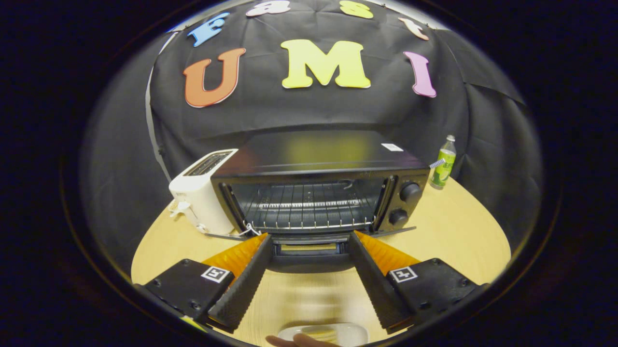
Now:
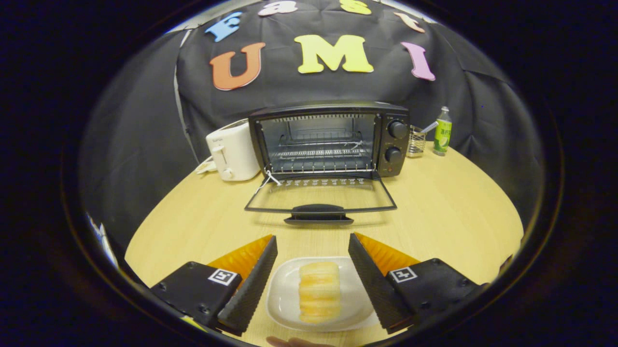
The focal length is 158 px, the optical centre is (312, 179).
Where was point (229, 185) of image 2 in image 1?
[205, 237]
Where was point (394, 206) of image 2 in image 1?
hidden
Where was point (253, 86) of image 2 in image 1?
[229, 104]
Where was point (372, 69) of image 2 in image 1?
[368, 84]
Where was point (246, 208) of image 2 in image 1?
hidden
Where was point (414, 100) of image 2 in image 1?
[411, 121]
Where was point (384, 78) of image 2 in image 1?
[382, 96]
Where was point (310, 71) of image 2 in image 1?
[296, 86]
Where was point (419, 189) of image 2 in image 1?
[418, 244]
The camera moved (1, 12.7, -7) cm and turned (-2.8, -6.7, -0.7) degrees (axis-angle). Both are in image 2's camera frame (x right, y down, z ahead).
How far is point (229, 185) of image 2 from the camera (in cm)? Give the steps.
Same point in image 1: (205, 237)
Lens distortion: too large to triangulate
Depth by eye ≈ 40.4 cm
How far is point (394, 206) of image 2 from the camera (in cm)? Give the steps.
Same point in image 1: hidden, so can't triangulate
Depth by eye ≈ 21.6 cm
